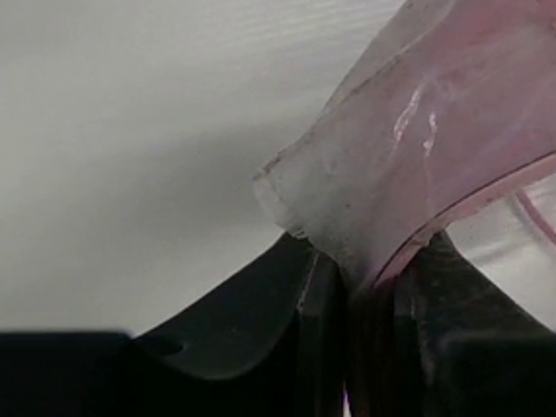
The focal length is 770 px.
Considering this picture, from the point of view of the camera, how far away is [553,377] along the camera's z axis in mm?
32

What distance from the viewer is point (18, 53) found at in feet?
0.862

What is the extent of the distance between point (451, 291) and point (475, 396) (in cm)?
7.2

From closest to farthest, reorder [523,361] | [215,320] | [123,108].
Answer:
[523,361], [215,320], [123,108]

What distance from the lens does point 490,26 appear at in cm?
10.9

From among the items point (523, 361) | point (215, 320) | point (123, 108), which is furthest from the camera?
point (123, 108)

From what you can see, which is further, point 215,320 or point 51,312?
point 51,312

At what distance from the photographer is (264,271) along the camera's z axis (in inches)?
4.53

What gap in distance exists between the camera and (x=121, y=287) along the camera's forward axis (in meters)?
0.292

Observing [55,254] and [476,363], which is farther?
[55,254]

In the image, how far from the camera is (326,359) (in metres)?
0.096

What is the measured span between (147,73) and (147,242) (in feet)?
0.201

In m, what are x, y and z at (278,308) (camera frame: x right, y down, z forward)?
(0.000, 0.012, 0.097)

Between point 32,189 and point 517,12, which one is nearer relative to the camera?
point 517,12

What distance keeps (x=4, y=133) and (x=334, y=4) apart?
120 mm

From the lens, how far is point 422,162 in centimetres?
10.9

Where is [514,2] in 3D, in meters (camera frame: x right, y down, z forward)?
(0.035, -0.031, 0.109)

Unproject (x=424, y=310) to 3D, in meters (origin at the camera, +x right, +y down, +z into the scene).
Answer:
(0.018, 0.012, 0.093)

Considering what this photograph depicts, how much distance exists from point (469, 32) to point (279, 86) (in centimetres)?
17.2

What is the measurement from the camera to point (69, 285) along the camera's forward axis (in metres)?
0.288

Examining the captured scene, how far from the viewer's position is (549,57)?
10.4 centimetres

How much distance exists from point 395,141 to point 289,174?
0.082 ft
